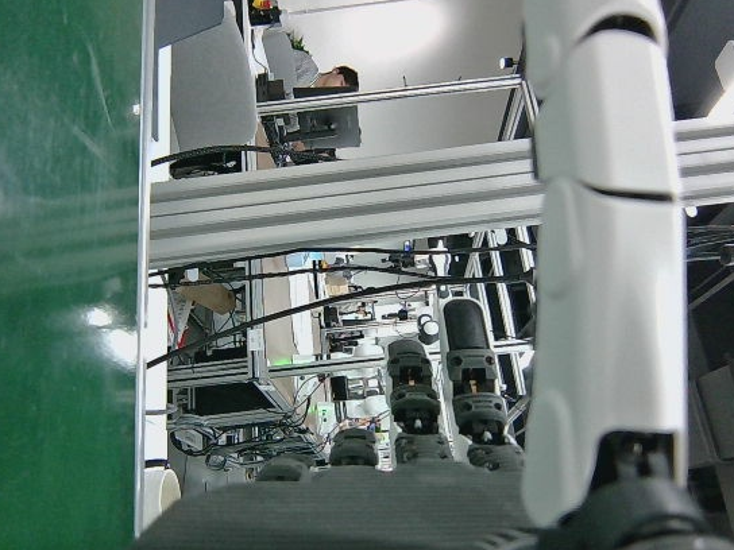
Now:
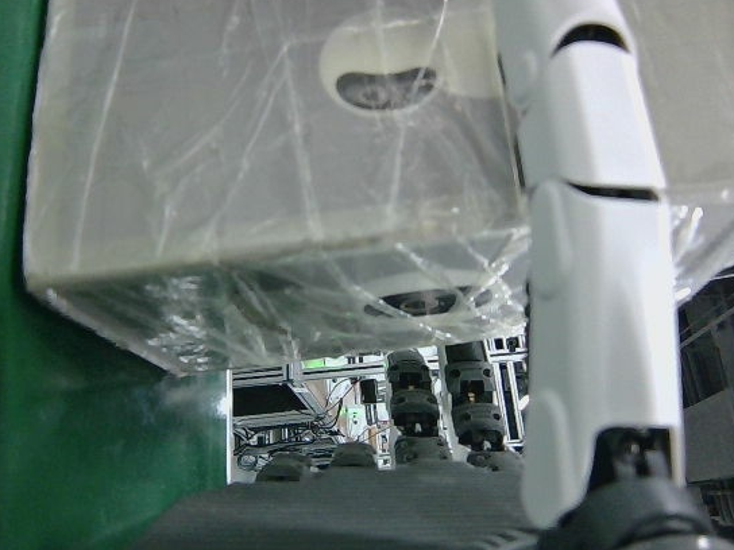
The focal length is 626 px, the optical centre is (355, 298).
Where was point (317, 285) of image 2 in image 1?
moved
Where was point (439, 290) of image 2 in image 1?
moved
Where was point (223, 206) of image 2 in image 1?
moved
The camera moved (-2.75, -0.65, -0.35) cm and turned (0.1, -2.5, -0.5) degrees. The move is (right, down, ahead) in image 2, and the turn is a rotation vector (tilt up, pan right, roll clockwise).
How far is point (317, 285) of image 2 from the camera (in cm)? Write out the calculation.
In image 1: it moved, so can't triangulate
Depth ≈ 12.8 cm
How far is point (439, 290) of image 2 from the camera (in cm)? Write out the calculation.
In image 1: it moved, so can't triangulate
Depth ≈ 13.4 cm
